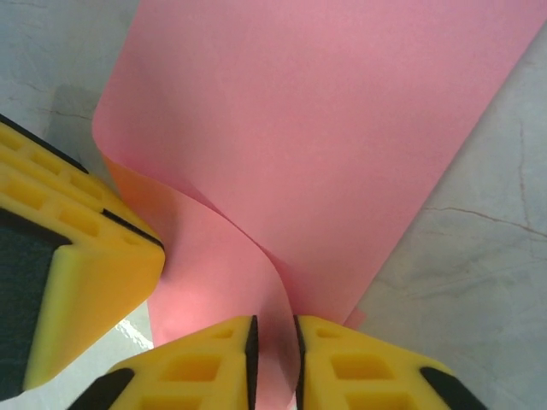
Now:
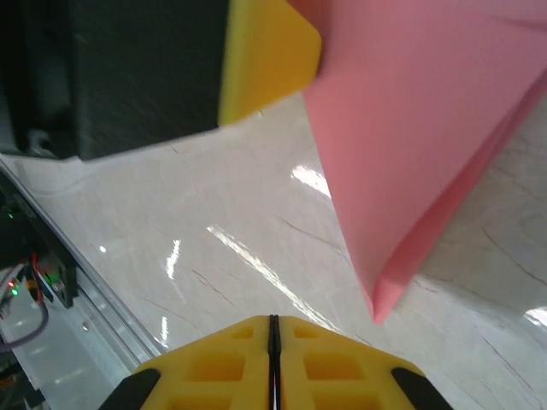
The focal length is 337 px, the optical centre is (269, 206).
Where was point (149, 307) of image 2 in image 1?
out of view
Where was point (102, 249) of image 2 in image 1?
out of view
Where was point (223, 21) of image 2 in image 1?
[40, 298]
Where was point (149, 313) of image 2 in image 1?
out of view
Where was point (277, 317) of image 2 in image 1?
on the gripper
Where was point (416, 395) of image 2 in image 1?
on the gripper
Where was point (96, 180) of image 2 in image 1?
out of view
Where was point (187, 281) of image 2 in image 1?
out of view
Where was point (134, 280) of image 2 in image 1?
out of view
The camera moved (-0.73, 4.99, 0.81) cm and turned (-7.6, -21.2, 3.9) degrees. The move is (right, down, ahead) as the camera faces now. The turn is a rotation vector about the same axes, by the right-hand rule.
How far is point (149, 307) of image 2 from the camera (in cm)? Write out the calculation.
Match in image 1: out of view, so can't triangulate
Depth ≈ 23.7 cm
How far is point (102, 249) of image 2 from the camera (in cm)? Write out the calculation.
Match in image 1: out of view, so can't triangulate
Depth ≈ 26.1 cm
